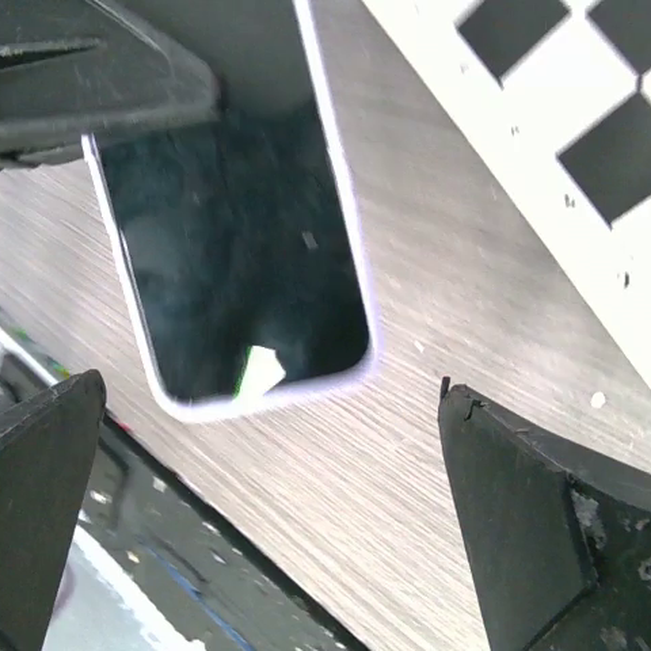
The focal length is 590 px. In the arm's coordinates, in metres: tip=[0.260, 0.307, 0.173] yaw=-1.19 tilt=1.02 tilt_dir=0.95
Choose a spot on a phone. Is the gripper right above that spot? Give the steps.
Phone: pixel (225, 193)
Where the gripper would land: (356, 375)
Gap right in the image ~ -0.037 m
Gap up in the image ~ 0.056 m
Image right, in the arm's axes = (cos(yaw), sin(yaw)) = (cos(-1.19), sin(-1.19)) = (0.372, -0.928)
Image up, in the arm's axes = (-sin(yaw), cos(yaw)) = (0.928, 0.372)
Move = gap right * image right + gap up * image up = -0.037 * (0.372, -0.928) + 0.056 * (0.928, 0.372) = (0.038, 0.055) m
New position = tip + move = (0.260, 0.307) + (0.038, 0.055) = (0.298, 0.362) m
Distance to move = sqrt(0.038**2 + 0.055**2) = 0.067 m
Lined up (within 0.02 m)? 0.067 >= 0.02, so no
